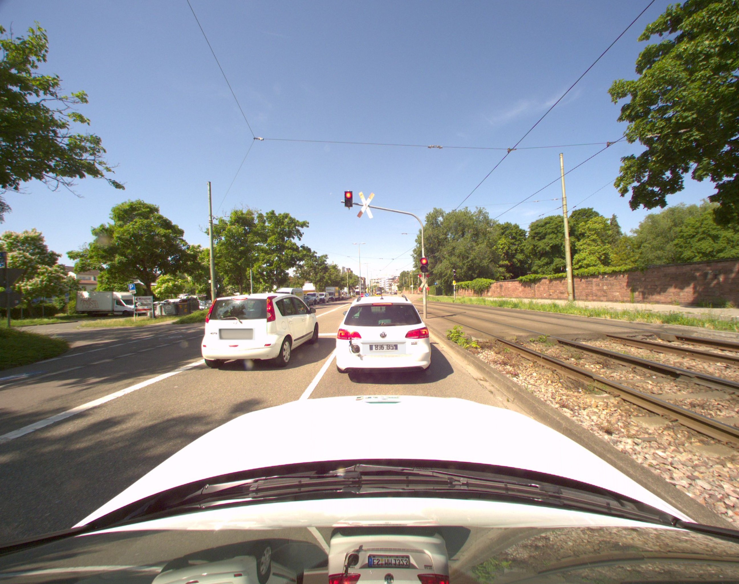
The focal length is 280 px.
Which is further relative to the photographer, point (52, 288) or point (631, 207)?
point (52, 288)

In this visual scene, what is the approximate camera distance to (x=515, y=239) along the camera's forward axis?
7682 centimetres

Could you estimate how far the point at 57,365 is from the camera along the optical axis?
7221 millimetres

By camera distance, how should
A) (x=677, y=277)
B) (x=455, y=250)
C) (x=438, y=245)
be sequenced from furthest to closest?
(x=438, y=245) > (x=455, y=250) > (x=677, y=277)

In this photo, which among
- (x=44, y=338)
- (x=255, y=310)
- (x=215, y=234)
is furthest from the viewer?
(x=215, y=234)

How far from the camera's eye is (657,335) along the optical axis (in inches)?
303

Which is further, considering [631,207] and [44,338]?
[631,207]

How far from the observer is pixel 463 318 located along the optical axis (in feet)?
41.8

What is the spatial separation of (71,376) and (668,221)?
314 ft

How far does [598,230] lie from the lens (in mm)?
67141

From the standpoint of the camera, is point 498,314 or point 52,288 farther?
point 52,288

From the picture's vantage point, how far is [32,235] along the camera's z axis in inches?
1163

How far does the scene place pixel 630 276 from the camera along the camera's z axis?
52.4 feet

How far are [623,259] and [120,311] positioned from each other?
92.9 metres

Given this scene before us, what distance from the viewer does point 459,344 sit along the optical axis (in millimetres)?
7044

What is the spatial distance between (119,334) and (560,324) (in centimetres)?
2022

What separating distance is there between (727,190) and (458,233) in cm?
4298

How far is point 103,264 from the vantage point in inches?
789

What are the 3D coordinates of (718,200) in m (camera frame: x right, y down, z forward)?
(13.28, -3.43, 10.68)

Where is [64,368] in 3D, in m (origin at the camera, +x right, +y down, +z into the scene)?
(-7.46, 1.85, 6.64)

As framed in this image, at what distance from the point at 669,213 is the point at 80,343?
91.9 m

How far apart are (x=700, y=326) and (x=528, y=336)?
4523 mm

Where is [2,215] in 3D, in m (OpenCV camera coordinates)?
(-18.18, -3.62, 13.53)
